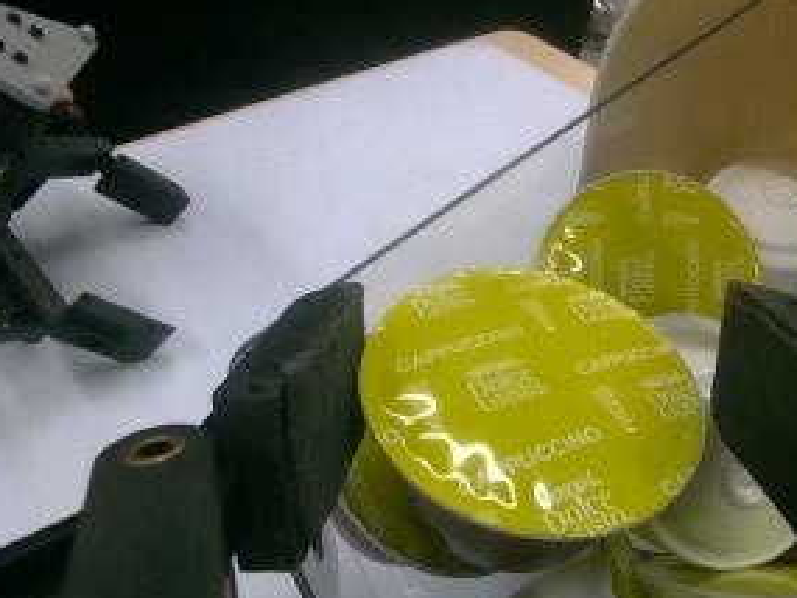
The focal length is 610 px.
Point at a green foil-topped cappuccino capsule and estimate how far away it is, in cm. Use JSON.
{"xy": [529, 400], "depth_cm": 8.4}
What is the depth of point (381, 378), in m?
0.08
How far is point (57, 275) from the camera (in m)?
0.30
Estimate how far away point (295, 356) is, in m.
0.07
